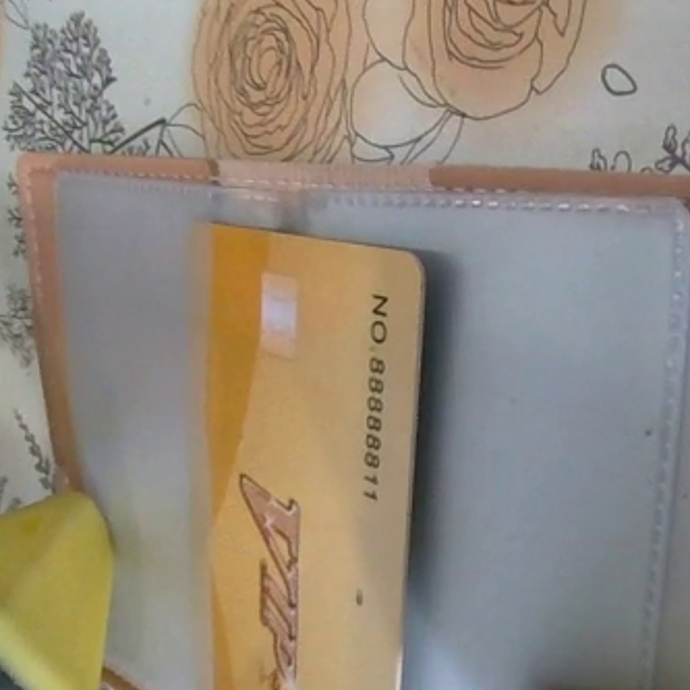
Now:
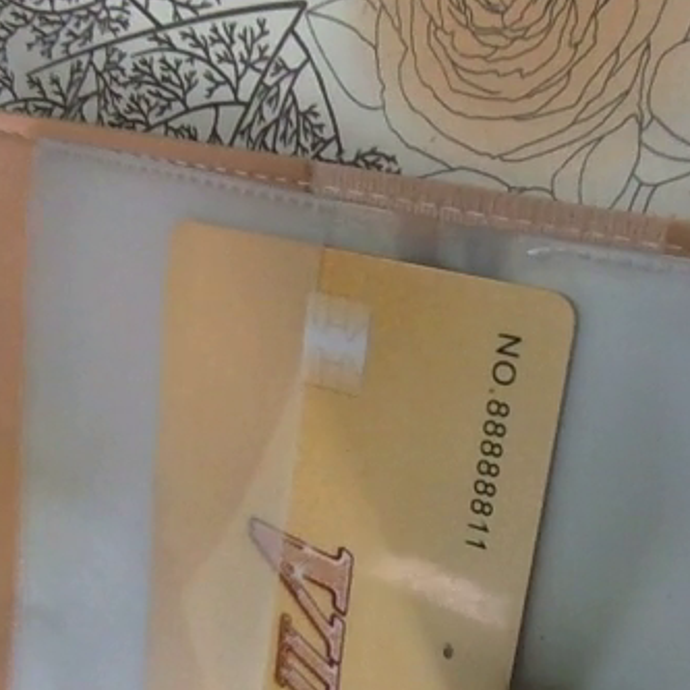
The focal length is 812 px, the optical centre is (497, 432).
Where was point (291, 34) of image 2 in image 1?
[161, 144]
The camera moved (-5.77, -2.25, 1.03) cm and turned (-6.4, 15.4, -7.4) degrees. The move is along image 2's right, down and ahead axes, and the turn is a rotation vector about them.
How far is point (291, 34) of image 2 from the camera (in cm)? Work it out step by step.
Match in image 1: (161, 144)
Lens distortion: small
Without the rotation = (161, 144) rotated by (6.4, -15.4, 7.4) degrees = (-105, -90)
Parallax in x = -105 − 291 = -396 px
Pixels from centre = -105 − 497 = -602 px
Depth = (focal length × move right − pixels from centre × move ahead) ÷ parallax = (812 × (-5.77) − (-602) × 1.03) ÷ (-396) = (-4685.24 − (-620.06)) ÷ (-396) = -4065.18 ÷ (-396) = 10.3 cm
